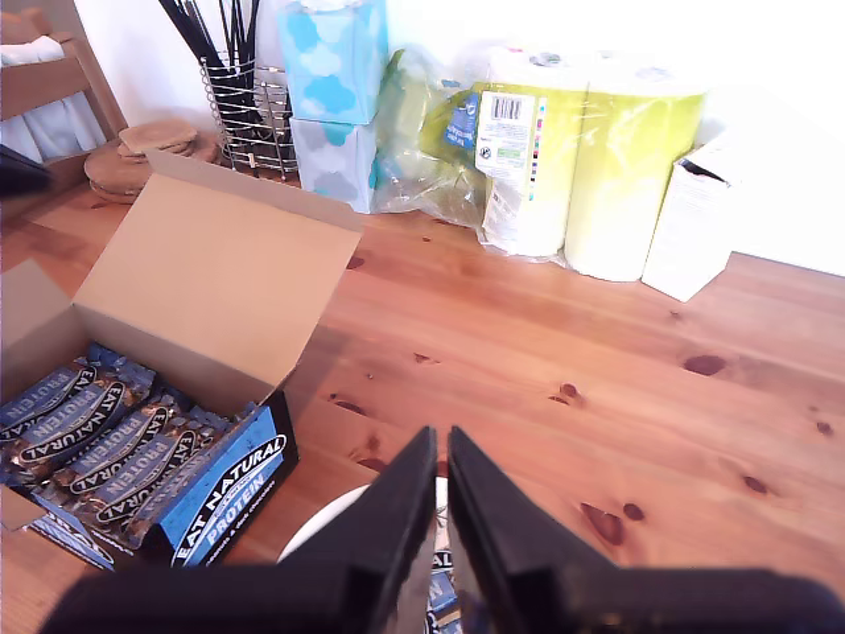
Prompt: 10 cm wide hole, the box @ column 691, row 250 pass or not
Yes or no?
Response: yes

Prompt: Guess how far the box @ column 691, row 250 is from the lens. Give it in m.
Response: About 0.629 m.

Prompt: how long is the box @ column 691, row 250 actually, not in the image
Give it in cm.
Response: 17.4 cm or so.

